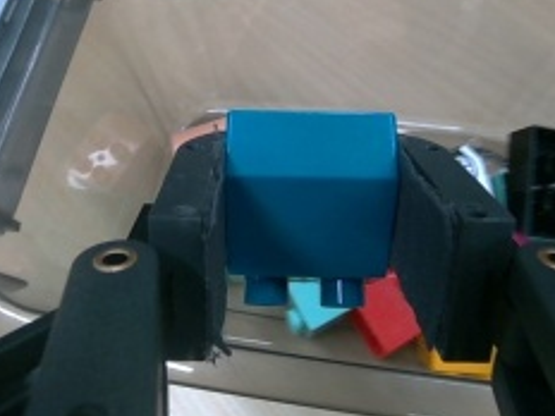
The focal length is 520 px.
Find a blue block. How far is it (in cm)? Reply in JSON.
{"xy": [309, 158], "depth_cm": 9.7}
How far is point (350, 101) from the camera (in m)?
0.295
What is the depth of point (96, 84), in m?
0.209
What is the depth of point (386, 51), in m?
0.252
